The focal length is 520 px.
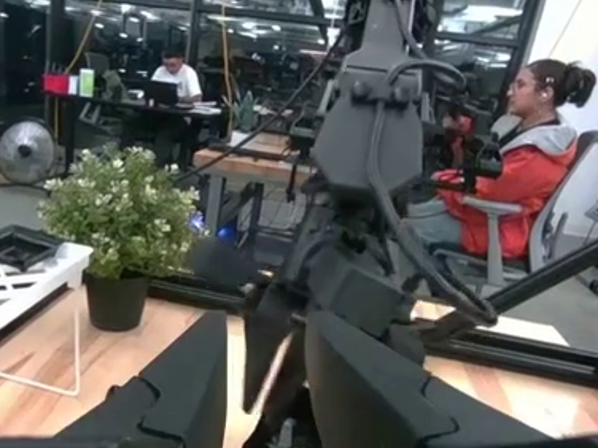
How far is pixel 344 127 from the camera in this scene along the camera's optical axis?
33.3 centimetres

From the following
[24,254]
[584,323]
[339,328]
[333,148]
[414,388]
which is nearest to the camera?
[414,388]

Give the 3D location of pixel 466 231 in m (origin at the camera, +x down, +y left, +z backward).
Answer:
(0.031, -0.644, -2.128)

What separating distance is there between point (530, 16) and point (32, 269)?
4472 millimetres

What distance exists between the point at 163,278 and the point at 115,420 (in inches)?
26.68

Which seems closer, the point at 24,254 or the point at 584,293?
the point at 24,254

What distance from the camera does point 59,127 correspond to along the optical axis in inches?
145.29

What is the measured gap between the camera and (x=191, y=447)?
0.06 m

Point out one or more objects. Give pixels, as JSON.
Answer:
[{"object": "person", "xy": [522, 132]}]

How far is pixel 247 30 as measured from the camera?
3918 mm

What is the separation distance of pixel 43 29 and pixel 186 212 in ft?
13.90

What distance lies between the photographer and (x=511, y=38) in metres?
4.18

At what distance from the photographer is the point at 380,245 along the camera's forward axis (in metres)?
0.35

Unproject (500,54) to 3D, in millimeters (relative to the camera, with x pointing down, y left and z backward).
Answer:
(-1274, -1494, -4200)

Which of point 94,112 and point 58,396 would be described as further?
point 94,112

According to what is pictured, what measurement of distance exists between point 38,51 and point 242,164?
10.271 ft

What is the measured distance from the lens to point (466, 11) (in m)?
4.22

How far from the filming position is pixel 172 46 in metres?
3.98
